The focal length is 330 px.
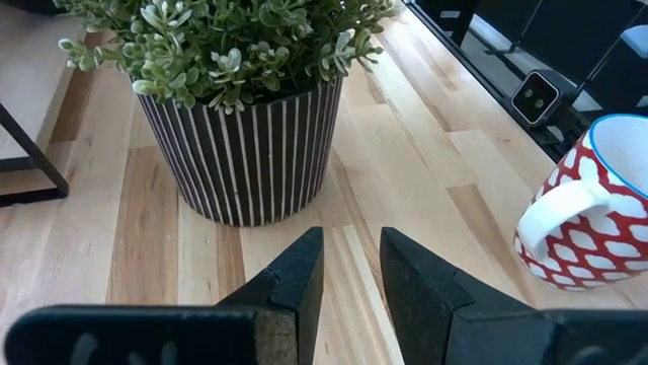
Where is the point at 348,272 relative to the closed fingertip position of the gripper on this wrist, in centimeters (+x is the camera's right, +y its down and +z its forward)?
(0.6, 4.3, 12.7)

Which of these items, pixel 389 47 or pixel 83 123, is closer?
pixel 83 123

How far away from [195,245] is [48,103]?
166mm

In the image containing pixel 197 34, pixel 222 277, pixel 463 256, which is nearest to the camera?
pixel 197 34

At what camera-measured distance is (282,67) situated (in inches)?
6.23

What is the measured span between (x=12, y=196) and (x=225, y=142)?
19.4cm

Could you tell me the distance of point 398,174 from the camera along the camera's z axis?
0.303 m

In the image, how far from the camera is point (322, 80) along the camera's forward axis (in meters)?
0.176

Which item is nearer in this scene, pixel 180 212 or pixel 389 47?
pixel 180 212

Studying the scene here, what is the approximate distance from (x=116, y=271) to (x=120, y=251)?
0.049 ft

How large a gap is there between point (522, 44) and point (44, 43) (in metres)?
2.771

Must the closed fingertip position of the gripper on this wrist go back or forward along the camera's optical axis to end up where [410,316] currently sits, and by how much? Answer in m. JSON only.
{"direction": "back", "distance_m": 0.031}

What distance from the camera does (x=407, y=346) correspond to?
81mm

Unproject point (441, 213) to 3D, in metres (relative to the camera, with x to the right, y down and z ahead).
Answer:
(0.098, 0.024, 0.279)

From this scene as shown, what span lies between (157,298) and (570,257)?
26.9 cm

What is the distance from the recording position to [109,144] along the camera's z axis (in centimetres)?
29.4

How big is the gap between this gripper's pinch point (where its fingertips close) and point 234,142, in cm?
10.3

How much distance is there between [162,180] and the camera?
0.274 meters

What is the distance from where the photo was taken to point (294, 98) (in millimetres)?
170

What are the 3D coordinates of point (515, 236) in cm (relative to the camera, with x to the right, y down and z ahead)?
(15.5, 4.2, 26.7)

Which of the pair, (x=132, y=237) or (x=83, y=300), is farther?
(x=132, y=237)

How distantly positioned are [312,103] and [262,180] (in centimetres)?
6.1

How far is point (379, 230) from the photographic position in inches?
10.30

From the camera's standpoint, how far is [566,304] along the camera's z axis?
0.773 ft

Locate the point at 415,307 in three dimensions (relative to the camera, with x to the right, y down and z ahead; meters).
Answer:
(0.020, 0.028, 0.075)

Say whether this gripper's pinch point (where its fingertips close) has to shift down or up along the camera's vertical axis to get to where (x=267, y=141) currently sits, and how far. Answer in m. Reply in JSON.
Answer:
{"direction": "up", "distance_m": 0.044}

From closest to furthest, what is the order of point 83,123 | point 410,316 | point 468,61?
1. point 410,316
2. point 83,123
3. point 468,61
